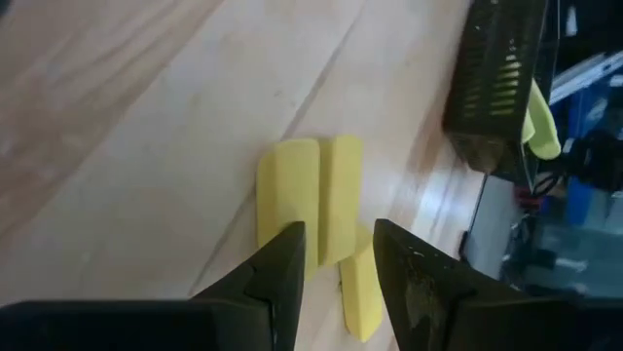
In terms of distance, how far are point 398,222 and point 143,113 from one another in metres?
0.161

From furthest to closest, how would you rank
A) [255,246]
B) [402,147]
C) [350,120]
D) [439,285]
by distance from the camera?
1. [402,147]
2. [350,120]
3. [255,246]
4. [439,285]

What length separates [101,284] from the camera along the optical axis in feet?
0.249

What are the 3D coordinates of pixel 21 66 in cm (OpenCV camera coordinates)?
(-5.6, -2.2, 6.0)

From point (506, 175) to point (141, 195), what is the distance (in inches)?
10.87

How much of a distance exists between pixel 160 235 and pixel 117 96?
37 mm

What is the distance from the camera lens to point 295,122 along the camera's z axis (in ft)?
0.387

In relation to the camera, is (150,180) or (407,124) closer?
(150,180)

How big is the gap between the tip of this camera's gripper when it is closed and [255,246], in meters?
0.031

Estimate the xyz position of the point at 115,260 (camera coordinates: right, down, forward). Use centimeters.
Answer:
(-4.9, 2.0, 7.8)

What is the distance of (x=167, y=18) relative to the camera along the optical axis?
79 millimetres

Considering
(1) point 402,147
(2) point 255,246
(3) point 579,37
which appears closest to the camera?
(2) point 255,246

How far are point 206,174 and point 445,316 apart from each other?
0.072 metres

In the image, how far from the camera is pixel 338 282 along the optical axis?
0.155 metres

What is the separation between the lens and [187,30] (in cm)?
8.3

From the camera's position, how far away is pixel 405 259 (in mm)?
78

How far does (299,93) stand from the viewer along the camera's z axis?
11.8 centimetres

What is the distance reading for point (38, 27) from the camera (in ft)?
0.201

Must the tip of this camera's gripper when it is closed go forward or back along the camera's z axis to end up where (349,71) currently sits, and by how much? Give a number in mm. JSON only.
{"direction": "forward", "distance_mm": 30}

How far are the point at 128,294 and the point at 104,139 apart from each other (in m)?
0.040

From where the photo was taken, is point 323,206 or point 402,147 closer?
point 323,206

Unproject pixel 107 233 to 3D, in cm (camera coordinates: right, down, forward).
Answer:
(-5.0, 1.3, 7.5)

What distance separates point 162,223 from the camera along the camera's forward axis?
8.5cm

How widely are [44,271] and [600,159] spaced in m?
0.723

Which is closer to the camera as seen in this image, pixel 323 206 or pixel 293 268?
pixel 293 268

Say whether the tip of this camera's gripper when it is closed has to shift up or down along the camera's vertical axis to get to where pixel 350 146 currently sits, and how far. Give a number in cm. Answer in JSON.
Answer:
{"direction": "up", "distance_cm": 3.2}

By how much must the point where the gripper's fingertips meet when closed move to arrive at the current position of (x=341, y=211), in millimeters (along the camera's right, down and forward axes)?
(1, -6, 21)
